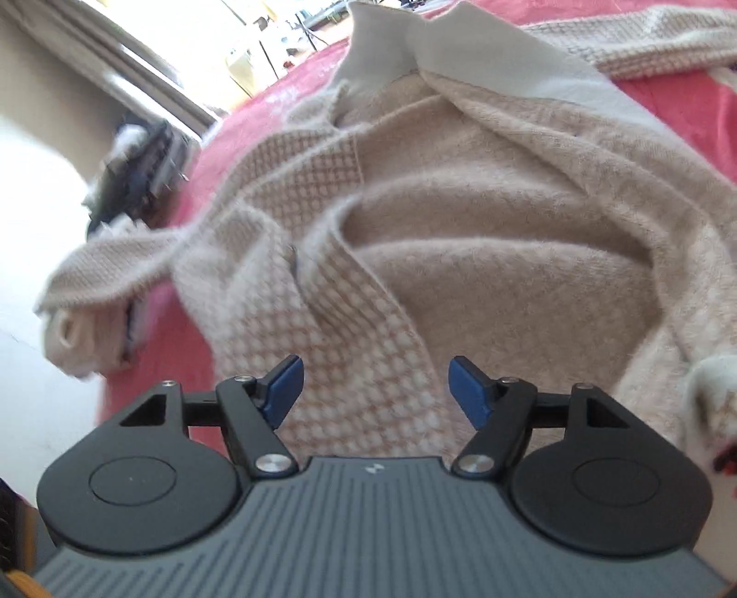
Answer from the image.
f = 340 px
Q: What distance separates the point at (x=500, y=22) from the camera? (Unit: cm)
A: Estimated at 24.8 cm.
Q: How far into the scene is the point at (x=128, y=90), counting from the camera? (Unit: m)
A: Roughly 1.217 m from the viewpoint.
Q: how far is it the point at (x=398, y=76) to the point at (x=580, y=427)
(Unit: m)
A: It's about 0.435 m.
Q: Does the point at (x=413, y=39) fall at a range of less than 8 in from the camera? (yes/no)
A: No
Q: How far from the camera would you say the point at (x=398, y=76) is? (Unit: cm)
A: Looks like 37.2 cm.
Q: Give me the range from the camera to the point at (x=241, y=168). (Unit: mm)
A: The point at (x=241, y=168) sits about 335 mm away.
